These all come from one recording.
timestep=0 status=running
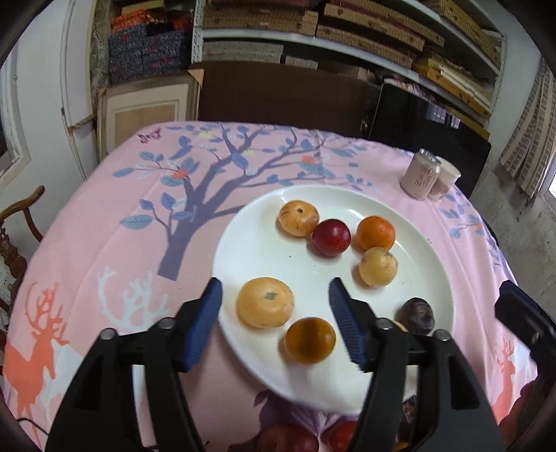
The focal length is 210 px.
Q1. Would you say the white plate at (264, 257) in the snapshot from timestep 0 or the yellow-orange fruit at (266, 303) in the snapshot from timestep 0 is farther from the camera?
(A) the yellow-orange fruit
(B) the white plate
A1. B

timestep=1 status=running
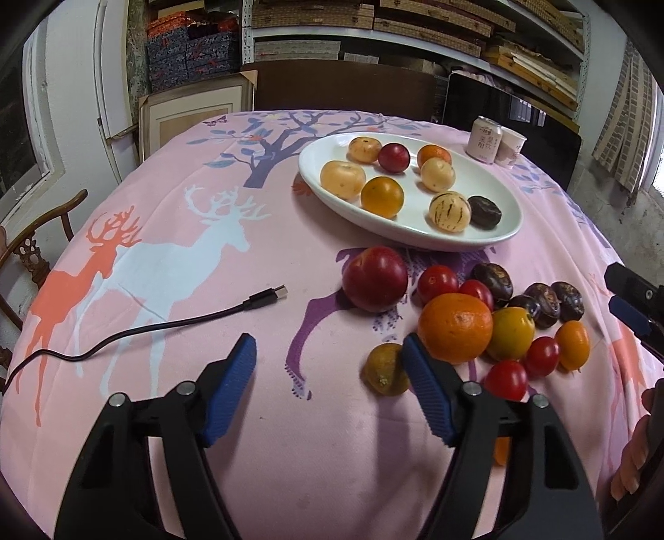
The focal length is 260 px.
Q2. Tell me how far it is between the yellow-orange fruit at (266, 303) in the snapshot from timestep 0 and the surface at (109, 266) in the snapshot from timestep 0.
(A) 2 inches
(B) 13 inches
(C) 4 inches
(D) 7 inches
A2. D

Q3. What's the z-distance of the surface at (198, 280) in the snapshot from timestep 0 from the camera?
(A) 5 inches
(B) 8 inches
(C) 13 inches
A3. B

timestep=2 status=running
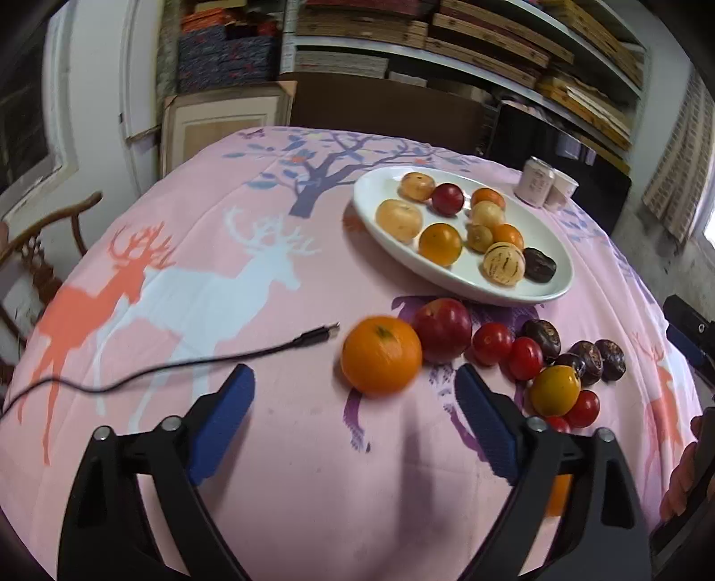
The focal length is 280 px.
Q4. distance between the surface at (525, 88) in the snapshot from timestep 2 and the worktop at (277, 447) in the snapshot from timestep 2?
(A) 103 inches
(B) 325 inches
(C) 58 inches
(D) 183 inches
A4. C

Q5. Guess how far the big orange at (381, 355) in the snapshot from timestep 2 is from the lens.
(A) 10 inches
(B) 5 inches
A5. B

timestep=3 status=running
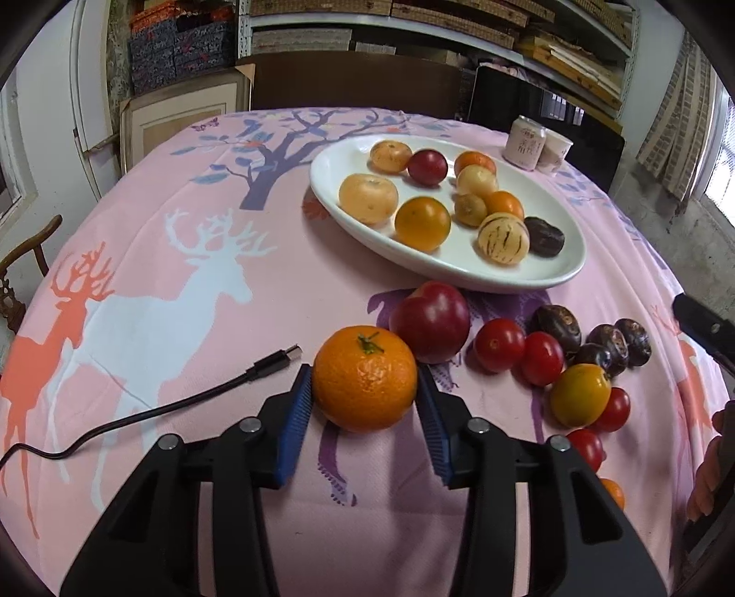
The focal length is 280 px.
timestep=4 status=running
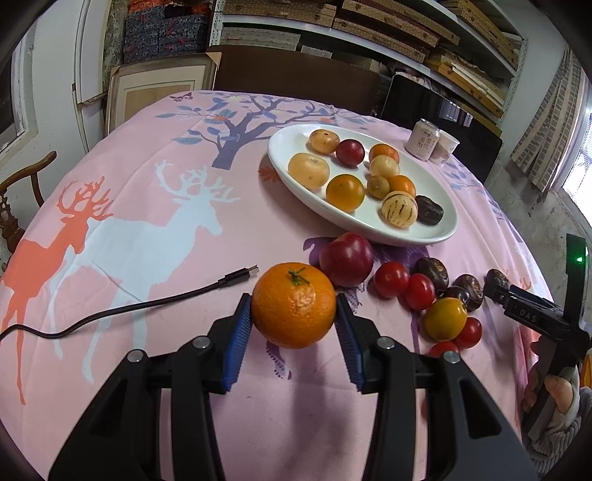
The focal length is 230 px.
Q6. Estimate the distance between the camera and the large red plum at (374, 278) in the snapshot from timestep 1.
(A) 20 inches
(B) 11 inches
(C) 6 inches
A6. C

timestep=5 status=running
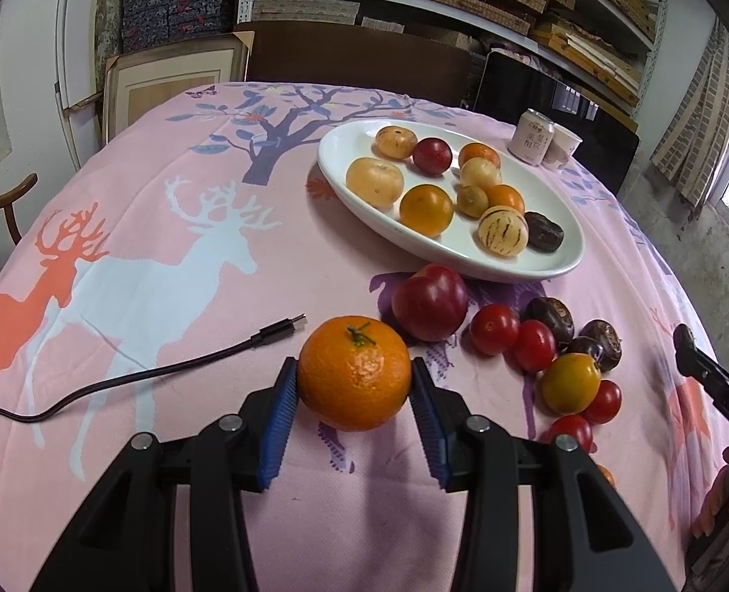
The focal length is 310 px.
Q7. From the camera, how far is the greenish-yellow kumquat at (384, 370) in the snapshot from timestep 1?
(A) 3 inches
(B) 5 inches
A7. B

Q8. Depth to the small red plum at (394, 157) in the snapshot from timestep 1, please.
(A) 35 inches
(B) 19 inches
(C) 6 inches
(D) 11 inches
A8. D

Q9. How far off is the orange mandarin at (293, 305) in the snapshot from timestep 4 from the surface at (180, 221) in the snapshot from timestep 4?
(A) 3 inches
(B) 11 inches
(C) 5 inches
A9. C

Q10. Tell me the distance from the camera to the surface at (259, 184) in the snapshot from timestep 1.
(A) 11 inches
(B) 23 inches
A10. A

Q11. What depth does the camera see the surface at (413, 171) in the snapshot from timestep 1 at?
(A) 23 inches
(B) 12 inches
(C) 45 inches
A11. B

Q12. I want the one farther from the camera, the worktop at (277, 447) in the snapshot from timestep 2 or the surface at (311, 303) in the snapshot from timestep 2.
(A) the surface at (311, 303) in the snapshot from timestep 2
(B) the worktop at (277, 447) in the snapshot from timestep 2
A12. A

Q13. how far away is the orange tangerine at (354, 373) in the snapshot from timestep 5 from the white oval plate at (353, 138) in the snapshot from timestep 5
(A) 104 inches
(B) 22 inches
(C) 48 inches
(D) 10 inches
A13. D

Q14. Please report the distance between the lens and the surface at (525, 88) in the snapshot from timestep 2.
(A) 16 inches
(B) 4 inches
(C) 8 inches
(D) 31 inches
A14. D

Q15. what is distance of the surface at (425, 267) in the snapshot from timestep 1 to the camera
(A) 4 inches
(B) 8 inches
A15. B

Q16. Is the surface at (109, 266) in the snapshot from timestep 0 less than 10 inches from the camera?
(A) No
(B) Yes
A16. B

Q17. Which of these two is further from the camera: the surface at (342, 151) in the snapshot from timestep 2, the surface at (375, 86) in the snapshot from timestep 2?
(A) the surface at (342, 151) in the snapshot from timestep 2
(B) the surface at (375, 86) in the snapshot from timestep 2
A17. B

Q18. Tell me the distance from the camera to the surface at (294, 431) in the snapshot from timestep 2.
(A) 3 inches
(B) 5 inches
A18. B

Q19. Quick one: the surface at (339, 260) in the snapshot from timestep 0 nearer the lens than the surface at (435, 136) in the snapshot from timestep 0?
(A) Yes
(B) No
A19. A

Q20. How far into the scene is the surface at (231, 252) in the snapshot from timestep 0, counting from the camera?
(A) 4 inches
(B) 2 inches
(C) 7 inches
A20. C

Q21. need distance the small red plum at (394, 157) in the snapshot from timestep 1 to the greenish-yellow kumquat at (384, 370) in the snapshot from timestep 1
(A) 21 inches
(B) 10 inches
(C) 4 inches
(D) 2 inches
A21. B

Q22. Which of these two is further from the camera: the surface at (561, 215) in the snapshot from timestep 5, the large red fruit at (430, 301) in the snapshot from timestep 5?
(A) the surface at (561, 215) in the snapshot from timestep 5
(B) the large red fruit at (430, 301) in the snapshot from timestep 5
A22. A

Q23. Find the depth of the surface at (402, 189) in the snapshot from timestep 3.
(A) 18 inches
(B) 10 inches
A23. B

